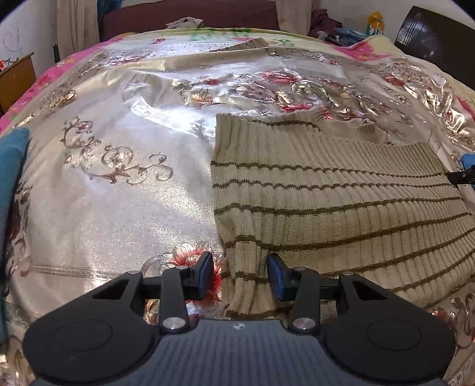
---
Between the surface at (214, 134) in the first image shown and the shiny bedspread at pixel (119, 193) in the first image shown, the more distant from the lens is the surface at (214, 134) in the first image shown.
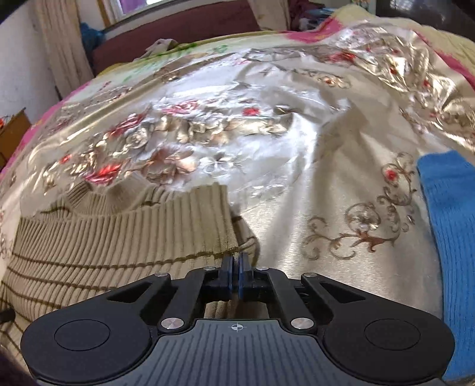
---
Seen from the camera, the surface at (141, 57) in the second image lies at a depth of 137 centimeters.
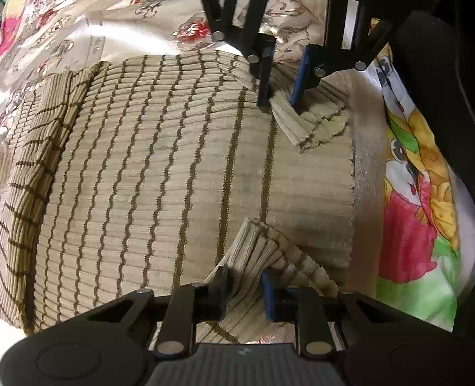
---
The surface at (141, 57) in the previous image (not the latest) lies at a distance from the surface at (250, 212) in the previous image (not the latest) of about 185 centimeters.
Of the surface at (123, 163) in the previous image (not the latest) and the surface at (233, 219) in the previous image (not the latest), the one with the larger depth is the surface at (123, 163) in the previous image (not the latest).
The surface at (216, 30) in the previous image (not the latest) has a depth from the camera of 141 centimeters.
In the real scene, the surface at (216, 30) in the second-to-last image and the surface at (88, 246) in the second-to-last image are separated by 191 centimeters, point to point.
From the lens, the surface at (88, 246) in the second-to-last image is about 21 centimeters away.
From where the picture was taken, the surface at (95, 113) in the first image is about 26 centimeters away.
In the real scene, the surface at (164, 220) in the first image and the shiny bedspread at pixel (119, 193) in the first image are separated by 6 centimeters, point to point.
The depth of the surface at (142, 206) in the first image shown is 18 centimeters.
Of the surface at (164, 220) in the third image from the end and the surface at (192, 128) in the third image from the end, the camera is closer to the surface at (164, 220) in the third image from the end.
